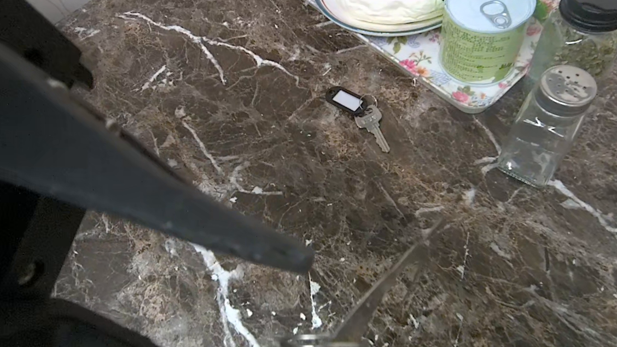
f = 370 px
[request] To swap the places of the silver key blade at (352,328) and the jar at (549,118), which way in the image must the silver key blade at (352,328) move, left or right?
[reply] right
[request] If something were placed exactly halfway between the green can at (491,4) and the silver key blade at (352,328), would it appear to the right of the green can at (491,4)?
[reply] no
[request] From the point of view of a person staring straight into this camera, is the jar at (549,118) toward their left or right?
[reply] left
